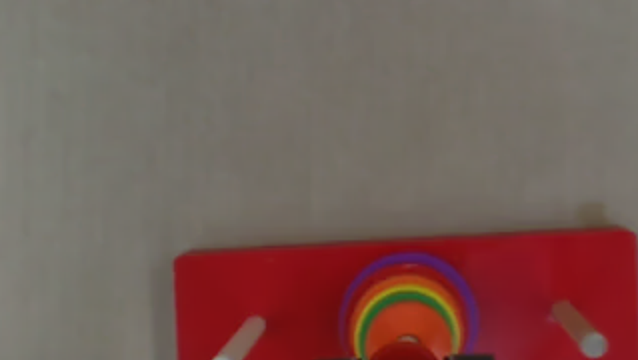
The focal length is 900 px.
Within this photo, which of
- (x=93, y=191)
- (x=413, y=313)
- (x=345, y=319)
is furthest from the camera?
(x=93, y=191)

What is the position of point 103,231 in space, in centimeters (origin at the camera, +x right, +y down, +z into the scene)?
(-8.6, 2.0, 37.5)

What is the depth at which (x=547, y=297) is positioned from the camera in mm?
347

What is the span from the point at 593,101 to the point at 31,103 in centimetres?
22.5

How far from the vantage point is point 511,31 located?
0.35 metres

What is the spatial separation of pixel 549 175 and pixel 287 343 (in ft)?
0.40

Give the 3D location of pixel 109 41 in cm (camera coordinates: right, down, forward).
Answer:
(-8.4, -5.6, 37.0)

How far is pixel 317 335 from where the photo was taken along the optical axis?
0.36 m

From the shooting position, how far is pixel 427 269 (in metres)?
0.34

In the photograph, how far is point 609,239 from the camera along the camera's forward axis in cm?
34.4

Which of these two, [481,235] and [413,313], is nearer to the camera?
[413,313]

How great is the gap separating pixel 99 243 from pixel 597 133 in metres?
0.20

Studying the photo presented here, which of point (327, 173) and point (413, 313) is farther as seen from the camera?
point (327, 173)

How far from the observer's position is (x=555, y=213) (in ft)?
1.17

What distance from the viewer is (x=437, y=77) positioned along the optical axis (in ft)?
1.17

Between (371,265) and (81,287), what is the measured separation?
119 millimetres

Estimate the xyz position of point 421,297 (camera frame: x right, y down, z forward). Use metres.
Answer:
(0.036, 0.041, 0.318)

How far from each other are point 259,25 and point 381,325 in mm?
133

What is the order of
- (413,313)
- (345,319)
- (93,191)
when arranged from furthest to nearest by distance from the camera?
(93,191) > (345,319) > (413,313)

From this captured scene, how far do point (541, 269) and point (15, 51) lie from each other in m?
0.23

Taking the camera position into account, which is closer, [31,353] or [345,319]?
[345,319]

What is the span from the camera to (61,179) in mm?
376

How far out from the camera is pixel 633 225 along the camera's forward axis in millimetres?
353
